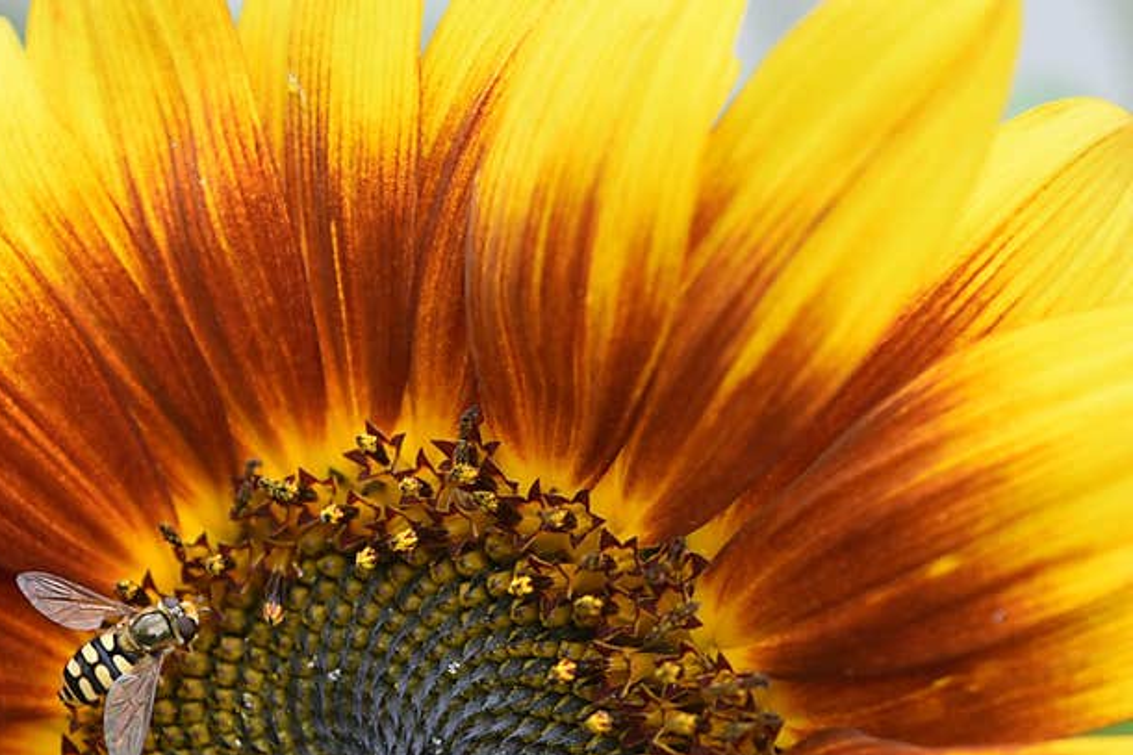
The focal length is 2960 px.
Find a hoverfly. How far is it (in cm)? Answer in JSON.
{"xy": [114, 655], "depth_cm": 20.9}
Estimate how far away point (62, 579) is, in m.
0.215
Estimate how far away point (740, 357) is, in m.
0.194
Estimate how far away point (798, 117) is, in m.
0.186
